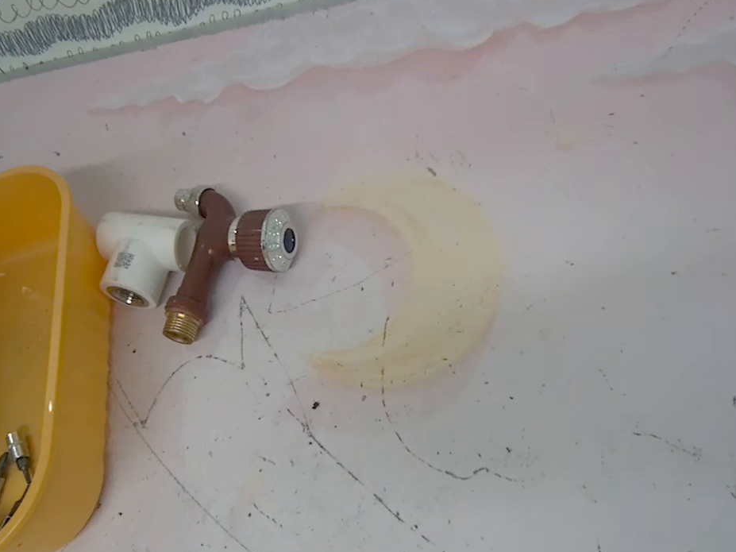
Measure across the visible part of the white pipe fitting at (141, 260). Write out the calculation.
Real size ≈ 5.2 cm
Endpoints: (106, 257), (187, 264)
Apparent size = √((187 − 106)² + (264 − 257)²) = 81 px
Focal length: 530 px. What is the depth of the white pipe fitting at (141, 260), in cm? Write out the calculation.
Distance = focal length × real size / apparent size = 530 × 5.2 / 81 = 34.0 cm
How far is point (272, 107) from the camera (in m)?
0.43
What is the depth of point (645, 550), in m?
0.26
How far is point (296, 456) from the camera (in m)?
0.31
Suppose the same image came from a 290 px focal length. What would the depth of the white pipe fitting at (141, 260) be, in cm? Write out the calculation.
Distance = focal length × real size / apparent size = 290 × 5.2 / 81 = 18.6 cm
